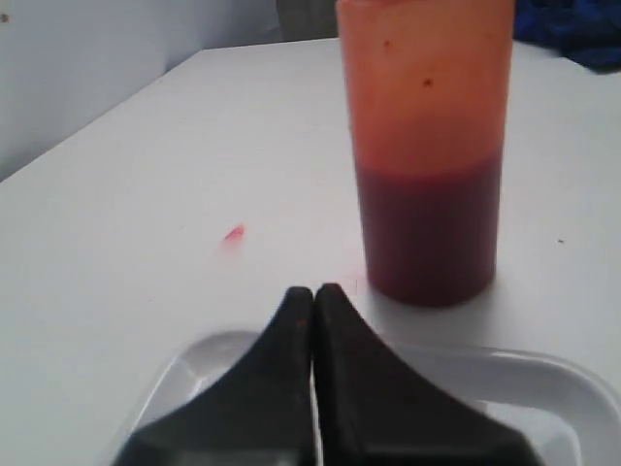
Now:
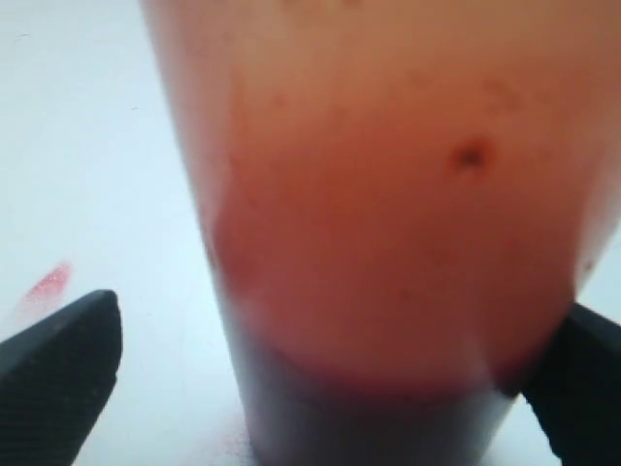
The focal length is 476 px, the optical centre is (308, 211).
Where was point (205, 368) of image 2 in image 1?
[323, 261]
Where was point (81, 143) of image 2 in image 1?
[235, 173]
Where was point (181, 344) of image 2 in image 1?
[309, 253]
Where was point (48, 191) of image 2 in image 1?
[222, 197]
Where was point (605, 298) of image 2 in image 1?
[554, 214]
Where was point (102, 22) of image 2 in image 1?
[231, 109]
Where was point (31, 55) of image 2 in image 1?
[192, 132]
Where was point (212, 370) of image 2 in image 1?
[327, 261]
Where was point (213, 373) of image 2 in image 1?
[328, 262]
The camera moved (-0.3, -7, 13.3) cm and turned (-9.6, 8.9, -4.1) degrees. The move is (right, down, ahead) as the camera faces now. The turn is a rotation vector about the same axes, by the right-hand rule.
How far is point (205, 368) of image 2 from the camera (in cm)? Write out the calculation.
In image 1: (323, 261)
Lens distortion: small
With the camera's turn undone = (323, 261) rotated by (9.6, -8.9, 4.1) degrees = (248, 179)
Parallax in y = 179 - 368 = -189 px
Pixels from centre = 179 - 211 = -32 px
Depth = (focal length * move down - pixels from centre * move ahead) / parallax = (476 * (-7) - (-32) * 13.3) / (-189) = (-3332 - (-425.6)) / (-189) = -2906.4 / (-189) = 15.4 cm
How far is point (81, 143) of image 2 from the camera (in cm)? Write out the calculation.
In image 1: (235, 173)
Lens distortion: small
With the camera's turn undone = (235, 173) rotated by (9.6, -8.9, 4.1) degrees = (159, 79)
Parallax in x = 159 - 81 = 78 px
Pixels from centre = 159 - 308 = -149 px
Depth = (focal length * move right - pixels from centre * move ahead) / parallax = (476 * (-0.3) - (-149) * 13.3) / 78 = (-142.8 - (-1981.7)) / 78 = 1838.9 / 78 = 23.6 cm
